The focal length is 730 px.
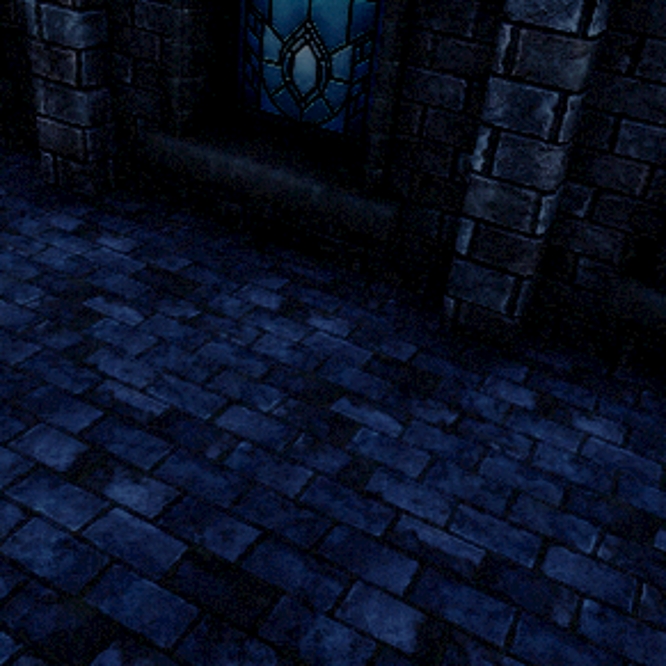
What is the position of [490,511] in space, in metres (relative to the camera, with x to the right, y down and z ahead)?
(0.66, 0.72, 2.98)

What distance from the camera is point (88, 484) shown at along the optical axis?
2.94 meters

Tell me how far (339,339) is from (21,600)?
195 centimetres

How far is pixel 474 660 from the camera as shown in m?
2.43

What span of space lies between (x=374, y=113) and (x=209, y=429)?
1883mm

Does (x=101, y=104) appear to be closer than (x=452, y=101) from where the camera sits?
No

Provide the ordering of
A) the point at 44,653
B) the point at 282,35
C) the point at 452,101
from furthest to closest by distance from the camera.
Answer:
1. the point at 282,35
2. the point at 452,101
3. the point at 44,653

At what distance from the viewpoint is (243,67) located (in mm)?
4586

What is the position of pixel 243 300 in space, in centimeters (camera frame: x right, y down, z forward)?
(-48, -19, 416)

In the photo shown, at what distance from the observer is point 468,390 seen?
3.66 metres

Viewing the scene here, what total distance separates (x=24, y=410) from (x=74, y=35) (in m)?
2.47

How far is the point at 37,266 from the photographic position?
4.26 m

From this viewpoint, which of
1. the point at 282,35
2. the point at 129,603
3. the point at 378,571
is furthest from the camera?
the point at 282,35

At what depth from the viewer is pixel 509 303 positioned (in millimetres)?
3833

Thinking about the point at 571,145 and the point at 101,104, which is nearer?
the point at 571,145

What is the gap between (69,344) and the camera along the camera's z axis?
3678 millimetres

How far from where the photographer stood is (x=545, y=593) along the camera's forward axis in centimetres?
267

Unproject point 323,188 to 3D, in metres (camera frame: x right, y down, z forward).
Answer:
(-0.04, -0.85, 4.22)

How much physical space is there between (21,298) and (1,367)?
61 centimetres

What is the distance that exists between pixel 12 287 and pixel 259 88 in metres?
1.88

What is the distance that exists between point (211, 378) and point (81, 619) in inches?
51.7

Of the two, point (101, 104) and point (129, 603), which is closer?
point (129, 603)

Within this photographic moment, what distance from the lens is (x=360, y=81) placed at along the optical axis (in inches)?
167
